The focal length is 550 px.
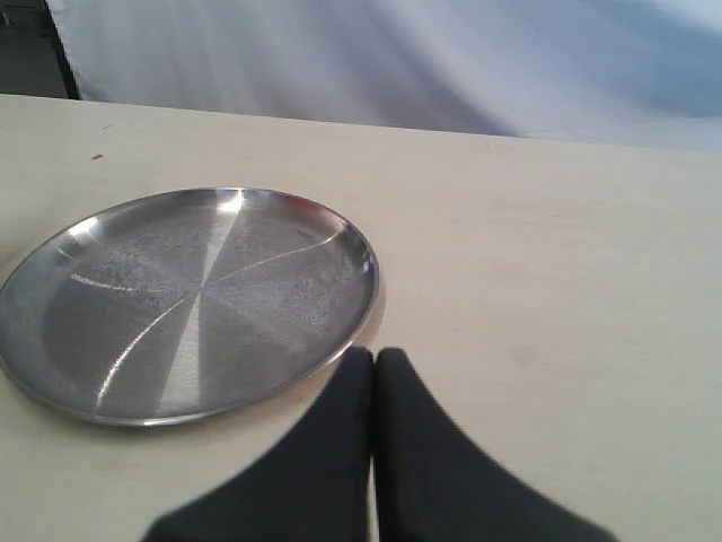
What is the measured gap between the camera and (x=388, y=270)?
0.446m

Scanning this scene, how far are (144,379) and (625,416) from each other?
0.948 ft

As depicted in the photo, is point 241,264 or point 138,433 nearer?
point 138,433

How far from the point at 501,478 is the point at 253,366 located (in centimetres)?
29.7

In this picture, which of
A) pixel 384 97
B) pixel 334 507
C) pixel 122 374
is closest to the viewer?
pixel 334 507

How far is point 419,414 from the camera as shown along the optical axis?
0.090 meters

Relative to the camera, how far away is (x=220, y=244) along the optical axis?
1.511 feet

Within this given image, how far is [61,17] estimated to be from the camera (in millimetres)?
1087

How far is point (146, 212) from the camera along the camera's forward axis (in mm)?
481

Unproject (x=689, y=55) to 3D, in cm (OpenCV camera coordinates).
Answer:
(55.1, -32.2, 93.6)

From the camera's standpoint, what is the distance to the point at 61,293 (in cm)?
40.4

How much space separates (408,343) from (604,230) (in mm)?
233

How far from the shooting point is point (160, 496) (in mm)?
286

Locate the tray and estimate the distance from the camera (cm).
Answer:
(186, 299), 40.6 cm

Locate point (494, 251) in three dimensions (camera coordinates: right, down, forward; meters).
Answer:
(0.114, 0.002, 0.470)

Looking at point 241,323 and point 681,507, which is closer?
point 681,507

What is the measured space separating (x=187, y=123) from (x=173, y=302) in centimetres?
34.9

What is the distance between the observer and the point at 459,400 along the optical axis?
338 millimetres
